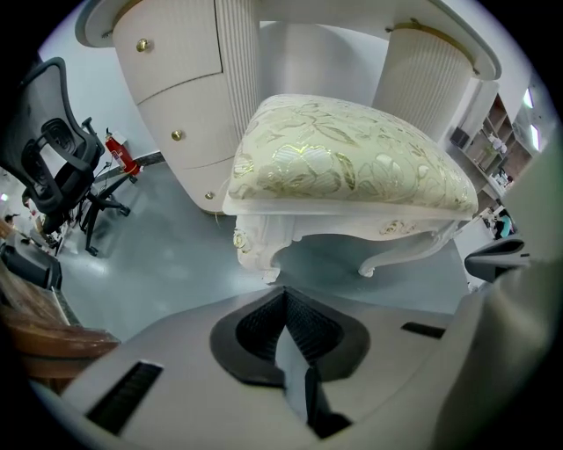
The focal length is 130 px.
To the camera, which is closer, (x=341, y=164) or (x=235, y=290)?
(x=341, y=164)

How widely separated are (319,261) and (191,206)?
616 mm

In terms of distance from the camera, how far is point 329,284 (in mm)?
407

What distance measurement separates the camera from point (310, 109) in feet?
0.316

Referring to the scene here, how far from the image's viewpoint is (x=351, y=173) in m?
0.066

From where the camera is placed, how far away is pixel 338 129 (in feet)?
0.234

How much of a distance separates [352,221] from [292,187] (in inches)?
3.03

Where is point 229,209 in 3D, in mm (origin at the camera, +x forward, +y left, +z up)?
(87, 36, 10)

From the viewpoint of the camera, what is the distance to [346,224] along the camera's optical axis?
4.70 inches

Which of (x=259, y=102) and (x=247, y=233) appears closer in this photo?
(x=247, y=233)

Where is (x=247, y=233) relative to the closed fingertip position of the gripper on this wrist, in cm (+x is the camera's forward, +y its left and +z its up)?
(0.9, 4.0, 4.5)

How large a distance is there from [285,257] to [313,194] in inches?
15.54

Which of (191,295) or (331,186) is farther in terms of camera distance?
(191,295)

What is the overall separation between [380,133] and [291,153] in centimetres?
8.3

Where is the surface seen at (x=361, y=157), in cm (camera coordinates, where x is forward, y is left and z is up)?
(6.5, -4.5, 3.8)

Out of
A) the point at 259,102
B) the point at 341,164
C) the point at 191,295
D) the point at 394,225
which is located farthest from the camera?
the point at 191,295

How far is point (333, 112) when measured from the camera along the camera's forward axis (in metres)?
0.094

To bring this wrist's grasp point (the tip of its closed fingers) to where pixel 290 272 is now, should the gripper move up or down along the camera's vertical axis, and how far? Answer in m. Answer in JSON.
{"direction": "down", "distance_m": 0.108}

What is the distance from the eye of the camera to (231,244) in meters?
0.471

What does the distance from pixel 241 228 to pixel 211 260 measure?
41.3 cm

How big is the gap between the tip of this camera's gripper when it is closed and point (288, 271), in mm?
333

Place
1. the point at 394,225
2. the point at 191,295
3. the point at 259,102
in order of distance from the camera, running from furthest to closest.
the point at 191,295, the point at 259,102, the point at 394,225

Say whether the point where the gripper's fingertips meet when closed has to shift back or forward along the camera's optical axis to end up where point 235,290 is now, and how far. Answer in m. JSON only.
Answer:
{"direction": "forward", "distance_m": 0.285}

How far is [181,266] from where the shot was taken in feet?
1.409

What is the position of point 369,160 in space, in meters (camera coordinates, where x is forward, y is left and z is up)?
(0.064, -0.051, 0.037)

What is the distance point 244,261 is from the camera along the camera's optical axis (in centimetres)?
15.0
